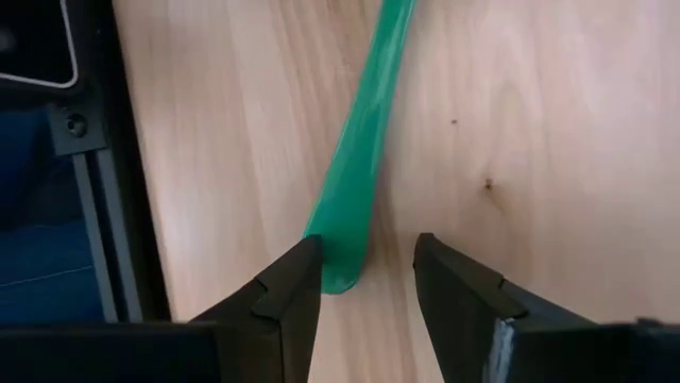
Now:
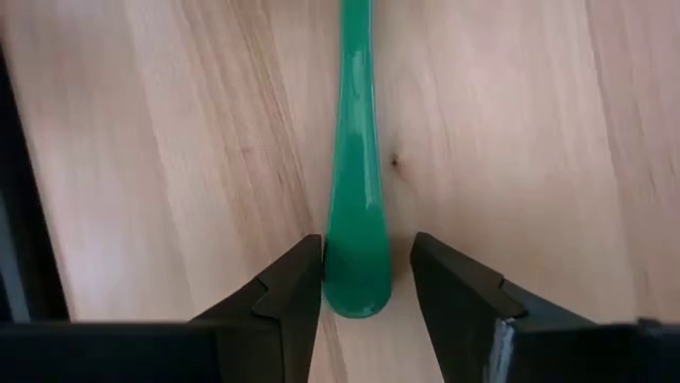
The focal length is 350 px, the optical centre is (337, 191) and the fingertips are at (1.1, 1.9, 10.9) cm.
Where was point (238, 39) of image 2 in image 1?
[334, 54]
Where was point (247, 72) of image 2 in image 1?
[340, 86]
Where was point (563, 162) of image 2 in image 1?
out of view
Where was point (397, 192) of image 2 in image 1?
[487, 215]
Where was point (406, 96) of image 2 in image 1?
[508, 118]
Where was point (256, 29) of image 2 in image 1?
[354, 45]
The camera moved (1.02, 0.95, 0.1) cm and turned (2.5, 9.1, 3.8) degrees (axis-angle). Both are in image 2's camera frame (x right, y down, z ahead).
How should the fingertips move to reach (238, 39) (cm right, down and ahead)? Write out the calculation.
Match in image 1: (334, 54)
Lens distortion: small
With the camera's turn undone = (334, 54) rotated by (-2.5, -9.1, -3.8) degrees = (270, 72)
Parallax in y = 72 - 39 = 33 px
Pixels from centre = 72 - 191 = -119 px
Depth = (focal length * move down - pixels from centre * move ahead) / parallax = (350 * 0.95 - (-119) * 0.1) / 33 = (332.5 - (-11.9)) / 33 = 344.4 / 33 = 10.4 cm
Right of the camera = (x - centre x) * depth / focal length = (238 - 337) * 10.4 / 350 = -2.9 cm
Down from the camera = (y - centre y) * depth / focal length = (39 - 191) * 10.4 / 350 = -4.5 cm
Offset = (right, down, depth) - fingertips = (-2.9, -4.5, 10.4) - (1.1, 1.9, 10.9) = (-4.0, -6.4, -0.5) cm
Would the fingertips close on that exact spot? no
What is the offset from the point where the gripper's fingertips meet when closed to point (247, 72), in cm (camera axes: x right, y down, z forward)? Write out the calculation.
Match in image 1: (340, 86)
Lens distortion: small
With the camera's turn undone = (340, 86) rotated by (-2.5, -9.1, -3.8) degrees = (278, 103)
Parallax in x = 278 - 247 = 31 px
Pixels from centre = 278 - 337 = -59 px
Depth = (focal length * move right - pixels from centre * move ahead) / parallax = (350 * 1.02 - (-59) * 0.1) / 31 = (357 - (-5.9)) / 31 = 362.9 / 31 = 11.7 cm
Right of the camera = (x - centre x) * depth / focal length = (247 - 337) * 11.7 / 350 = -3.0 cm
Down from the camera = (y - centre y) * depth / focal length = (72 - 191) * 11.7 / 350 = -4.0 cm
Offset = (right, down, depth) - fingertips = (-3.0, -4.0, 11.7) - (1.1, 1.9, 10.9) = (-4.1, -5.9, 0.8) cm
Would the fingertips close on that exact spot? no
